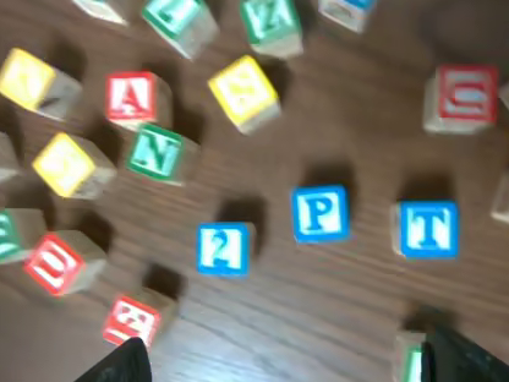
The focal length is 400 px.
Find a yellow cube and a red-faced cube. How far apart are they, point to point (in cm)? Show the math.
Yellow cube: at (242, 87), depth ≈ 23.1 cm
Red-faced cube: at (463, 92), depth ≈ 21.7 cm
Offset in the image plane ≈ 12.2 cm
Depth offset = 23.1 − 21.7 = 1.4 cm
Total distance = √(offset in the image plane² + depth offset²) = √(12.2² + 1.4²) = 12.3 cm
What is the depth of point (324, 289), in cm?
25.7
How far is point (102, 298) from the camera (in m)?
0.275
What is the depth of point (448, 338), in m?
0.082
